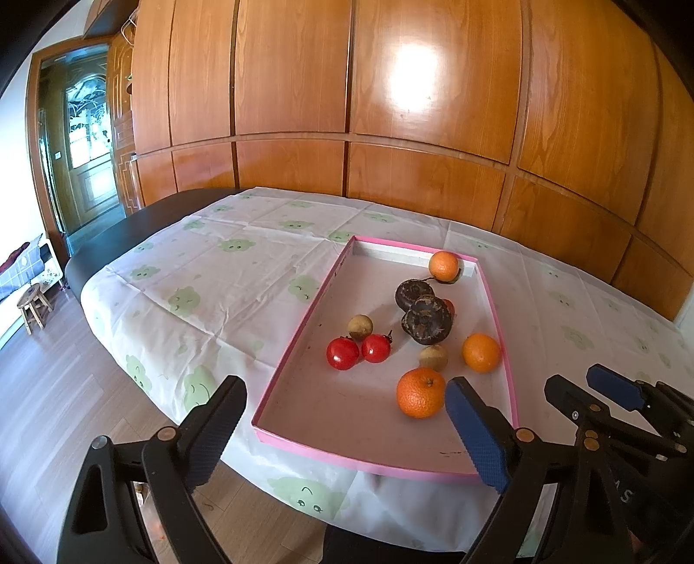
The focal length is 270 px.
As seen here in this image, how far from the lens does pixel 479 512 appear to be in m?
0.130

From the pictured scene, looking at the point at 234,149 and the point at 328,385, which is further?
the point at 234,149

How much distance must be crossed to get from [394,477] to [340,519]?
2.49 inches

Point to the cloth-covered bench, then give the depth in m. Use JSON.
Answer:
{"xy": [207, 278], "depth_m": 0.337}

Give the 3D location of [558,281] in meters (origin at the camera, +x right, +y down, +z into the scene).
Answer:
(0.410, -0.041, 0.389)

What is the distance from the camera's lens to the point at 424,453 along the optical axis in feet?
0.551

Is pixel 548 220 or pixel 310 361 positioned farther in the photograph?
pixel 548 220

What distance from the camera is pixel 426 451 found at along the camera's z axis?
0.555ft

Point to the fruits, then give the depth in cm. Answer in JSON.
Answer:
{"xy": [419, 391], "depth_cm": 17.5}

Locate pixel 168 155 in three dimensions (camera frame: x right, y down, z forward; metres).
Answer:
(-0.712, -0.596, 0.778)

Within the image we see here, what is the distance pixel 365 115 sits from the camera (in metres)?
0.497

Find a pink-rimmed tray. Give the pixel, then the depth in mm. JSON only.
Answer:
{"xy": [466, 405], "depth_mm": 88}

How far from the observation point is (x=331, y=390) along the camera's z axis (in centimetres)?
21.1

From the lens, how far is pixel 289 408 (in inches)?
7.70

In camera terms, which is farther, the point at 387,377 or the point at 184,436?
the point at 387,377

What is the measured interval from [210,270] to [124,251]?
284mm

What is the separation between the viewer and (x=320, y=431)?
182 mm

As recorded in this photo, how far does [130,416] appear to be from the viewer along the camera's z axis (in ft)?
2.361

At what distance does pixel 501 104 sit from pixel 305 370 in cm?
60.0

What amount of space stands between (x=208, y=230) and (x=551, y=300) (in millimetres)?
637
